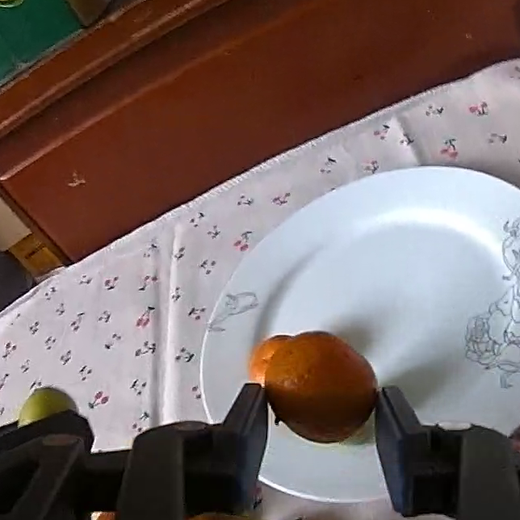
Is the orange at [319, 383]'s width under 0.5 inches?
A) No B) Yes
A)
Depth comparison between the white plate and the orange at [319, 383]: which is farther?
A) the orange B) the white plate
B)
